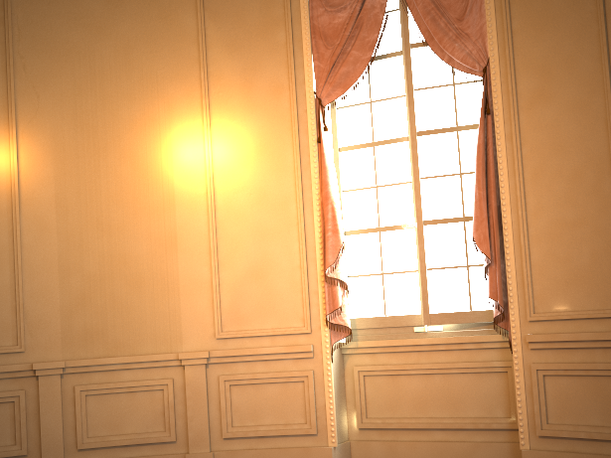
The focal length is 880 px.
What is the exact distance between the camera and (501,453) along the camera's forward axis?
18.9 ft

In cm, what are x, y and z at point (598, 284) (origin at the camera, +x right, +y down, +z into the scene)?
(172, 33, 513)

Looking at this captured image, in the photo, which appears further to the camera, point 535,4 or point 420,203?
point 420,203

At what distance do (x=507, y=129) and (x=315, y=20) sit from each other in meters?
1.69

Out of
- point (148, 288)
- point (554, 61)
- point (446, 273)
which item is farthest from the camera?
point (148, 288)

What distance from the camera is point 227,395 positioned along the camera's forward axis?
6.28 m

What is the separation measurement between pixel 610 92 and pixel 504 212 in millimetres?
995

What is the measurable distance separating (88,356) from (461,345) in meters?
2.62

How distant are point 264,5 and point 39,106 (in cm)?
179

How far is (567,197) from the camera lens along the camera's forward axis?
5304 millimetres

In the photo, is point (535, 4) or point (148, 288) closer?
point (535, 4)

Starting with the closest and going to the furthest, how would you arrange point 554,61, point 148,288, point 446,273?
point 554,61
point 446,273
point 148,288

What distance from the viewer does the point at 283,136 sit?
6.39 meters

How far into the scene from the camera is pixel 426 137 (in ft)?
20.0

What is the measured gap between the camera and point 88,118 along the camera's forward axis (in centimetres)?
645

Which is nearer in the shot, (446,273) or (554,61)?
(554,61)

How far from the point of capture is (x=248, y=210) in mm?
6399

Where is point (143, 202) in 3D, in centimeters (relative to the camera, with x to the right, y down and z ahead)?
(-118, -19, 644)

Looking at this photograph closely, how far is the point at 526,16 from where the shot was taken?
18.2 feet

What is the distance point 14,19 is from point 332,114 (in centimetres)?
238

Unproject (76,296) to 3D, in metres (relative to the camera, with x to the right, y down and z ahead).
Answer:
(-1.63, 0.48, 6.29)

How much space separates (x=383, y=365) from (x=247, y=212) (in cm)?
147

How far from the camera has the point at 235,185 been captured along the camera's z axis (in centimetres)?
643
